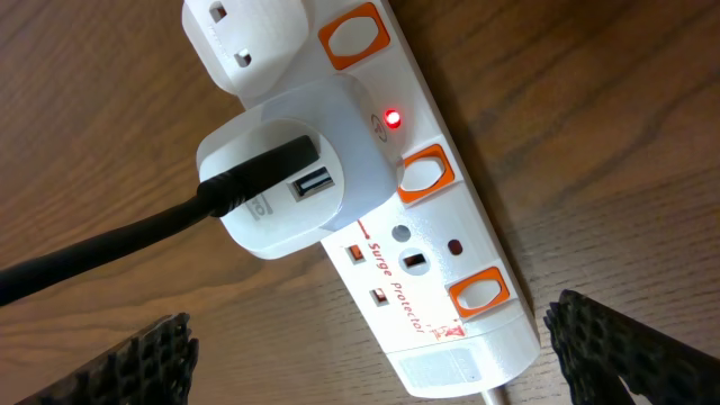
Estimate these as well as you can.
which nearer the spot at [196, 39] vs the spot at [257, 144] = The spot at [257, 144].
the spot at [666, 209] z distance from camera = 13.7 centimetres.
nearer the camera, the spot at [223, 158] or the spot at [404, 27] = The spot at [223, 158].
the spot at [34, 296] depth value = 29.9 centimetres.
the spot at [306, 343] observed depth = 22.2 centimetres.
